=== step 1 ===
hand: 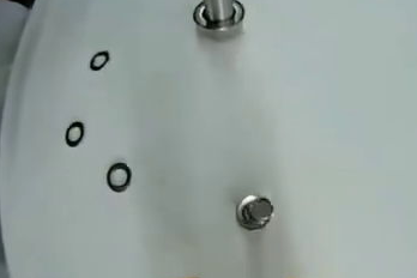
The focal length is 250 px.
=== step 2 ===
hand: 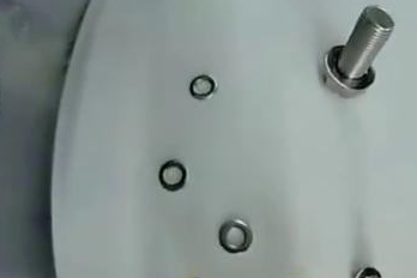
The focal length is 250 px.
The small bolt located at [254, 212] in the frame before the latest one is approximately 21mm in width.
